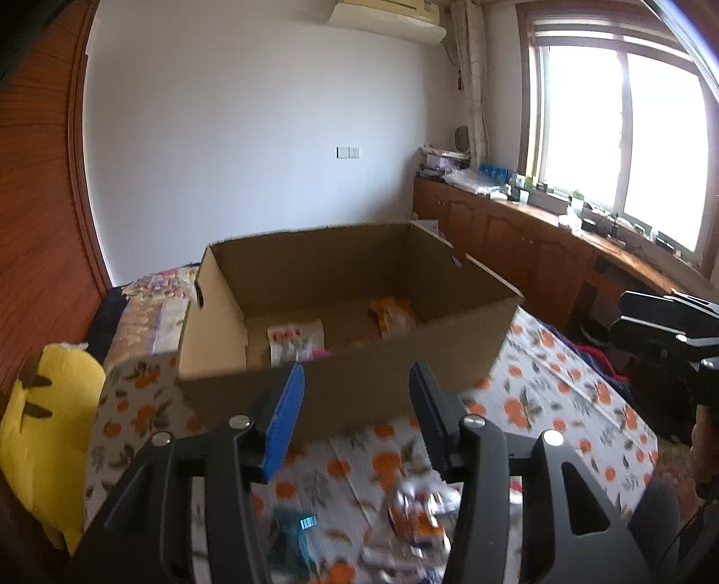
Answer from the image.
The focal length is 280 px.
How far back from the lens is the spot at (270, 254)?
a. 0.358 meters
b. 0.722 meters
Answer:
a.
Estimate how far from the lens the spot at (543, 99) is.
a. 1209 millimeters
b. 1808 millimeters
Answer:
a.
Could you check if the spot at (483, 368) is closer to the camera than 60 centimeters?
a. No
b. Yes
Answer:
b.
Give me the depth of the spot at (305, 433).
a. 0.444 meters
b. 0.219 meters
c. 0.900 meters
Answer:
b.
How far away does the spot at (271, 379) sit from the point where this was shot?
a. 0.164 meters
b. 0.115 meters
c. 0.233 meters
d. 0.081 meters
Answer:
a.
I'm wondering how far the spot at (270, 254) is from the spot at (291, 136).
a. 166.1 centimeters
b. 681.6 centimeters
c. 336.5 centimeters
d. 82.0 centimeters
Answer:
a.
